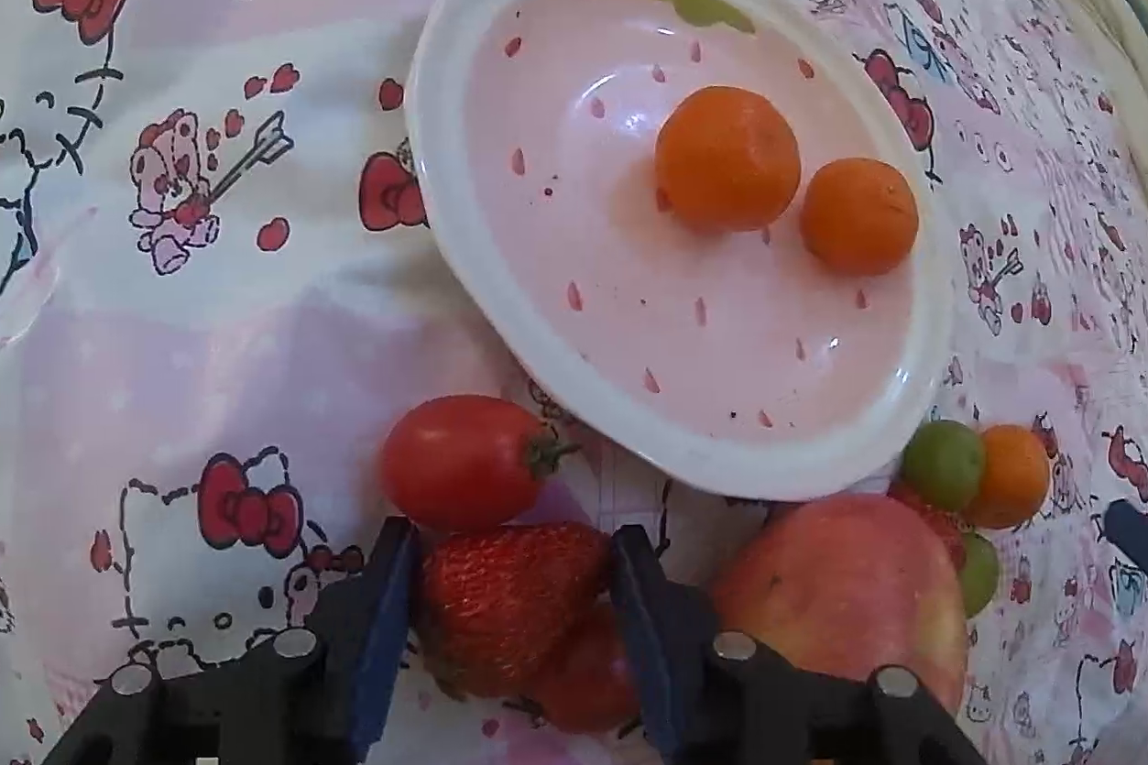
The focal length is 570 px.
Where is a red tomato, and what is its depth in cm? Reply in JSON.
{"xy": [459, 463], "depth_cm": 10.3}
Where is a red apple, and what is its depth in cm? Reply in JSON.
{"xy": [844, 595], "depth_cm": 9.4}
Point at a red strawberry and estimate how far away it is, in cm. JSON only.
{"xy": [509, 600], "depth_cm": 9.9}
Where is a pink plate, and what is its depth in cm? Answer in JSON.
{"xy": [509, 192], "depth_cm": 14.5}
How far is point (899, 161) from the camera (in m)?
0.17
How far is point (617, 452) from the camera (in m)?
0.14
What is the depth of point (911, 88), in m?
0.18
